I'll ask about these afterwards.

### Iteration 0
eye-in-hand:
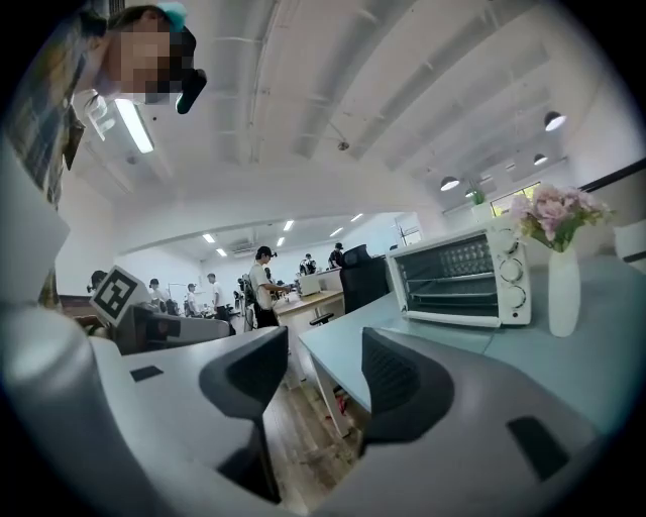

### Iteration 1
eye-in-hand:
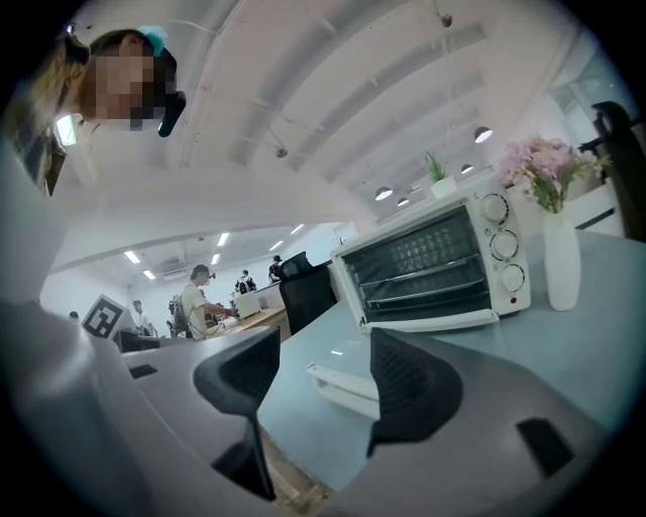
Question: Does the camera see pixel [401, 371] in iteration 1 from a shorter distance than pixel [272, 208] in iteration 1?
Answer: Yes.

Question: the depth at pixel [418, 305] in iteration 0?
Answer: I'd say 1.7 feet.

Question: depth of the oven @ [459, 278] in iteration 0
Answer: That's 1.6 feet.

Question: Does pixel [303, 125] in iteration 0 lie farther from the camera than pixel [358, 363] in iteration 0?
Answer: Yes.

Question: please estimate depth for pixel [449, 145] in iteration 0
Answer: Roughly 8.8 feet from the viewpoint.

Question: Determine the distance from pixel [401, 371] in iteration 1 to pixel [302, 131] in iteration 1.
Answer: Estimated: 11.5 feet.

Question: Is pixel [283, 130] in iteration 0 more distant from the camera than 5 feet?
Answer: Yes.

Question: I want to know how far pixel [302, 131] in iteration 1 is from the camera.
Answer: Maybe 8.1 feet.

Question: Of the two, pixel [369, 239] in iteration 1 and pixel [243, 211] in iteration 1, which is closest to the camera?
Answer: Should be pixel [369, 239] in iteration 1.

